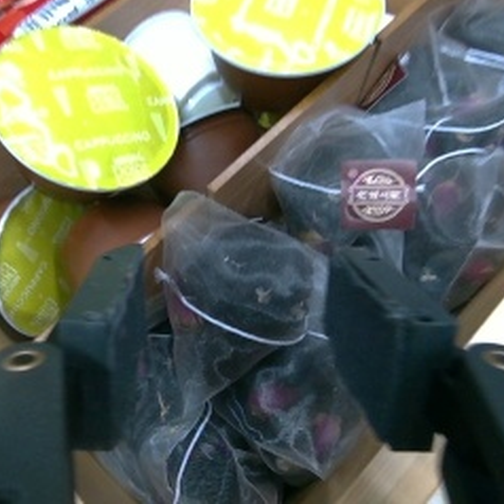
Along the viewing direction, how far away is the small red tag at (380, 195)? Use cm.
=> Close to 12.9 cm.
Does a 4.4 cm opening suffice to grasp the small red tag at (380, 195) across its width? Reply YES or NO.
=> YES.
